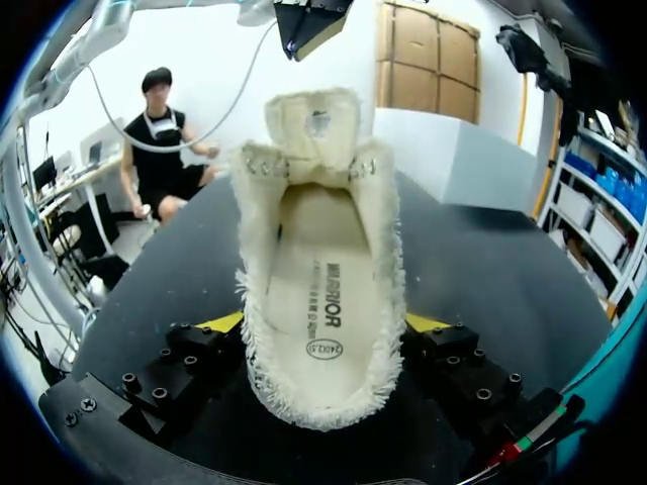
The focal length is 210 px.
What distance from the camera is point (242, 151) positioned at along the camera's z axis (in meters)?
0.107

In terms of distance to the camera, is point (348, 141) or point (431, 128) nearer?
point (348, 141)

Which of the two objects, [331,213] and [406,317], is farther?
[331,213]

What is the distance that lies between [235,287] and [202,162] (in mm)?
1690

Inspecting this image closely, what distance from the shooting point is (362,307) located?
11.5cm

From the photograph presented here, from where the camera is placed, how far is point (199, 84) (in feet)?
3.538

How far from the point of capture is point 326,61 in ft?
3.516

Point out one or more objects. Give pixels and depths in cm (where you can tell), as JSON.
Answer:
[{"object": "tongue", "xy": [315, 121]}, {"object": "insole", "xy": [321, 294], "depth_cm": 12.2}]

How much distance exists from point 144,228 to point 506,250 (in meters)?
2.356

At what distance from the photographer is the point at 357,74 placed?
112.3 cm

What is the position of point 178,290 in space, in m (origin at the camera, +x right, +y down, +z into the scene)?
(-0.116, 0.041, 0.140)

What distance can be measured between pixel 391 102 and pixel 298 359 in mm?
1430

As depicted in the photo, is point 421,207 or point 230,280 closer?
point 230,280

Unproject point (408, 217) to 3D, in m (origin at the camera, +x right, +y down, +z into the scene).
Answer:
(0.111, -0.027, 0.260)

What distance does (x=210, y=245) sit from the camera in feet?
0.631

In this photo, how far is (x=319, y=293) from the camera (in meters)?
0.122

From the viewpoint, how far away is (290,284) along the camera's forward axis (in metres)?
0.126

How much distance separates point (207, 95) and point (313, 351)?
5.718ft
